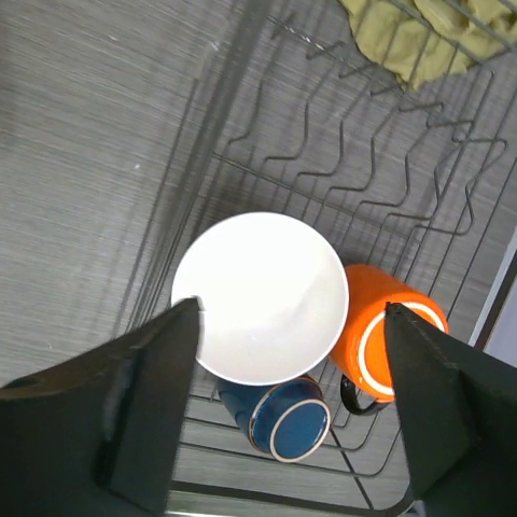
From which side should air be blown at the rack near x=413, y=178 to move it toward the photo's middle, right or left? right
Would nudging the camera rightward bring the olive-green cloth near x=391, y=38 closer to the middle of the view? yes
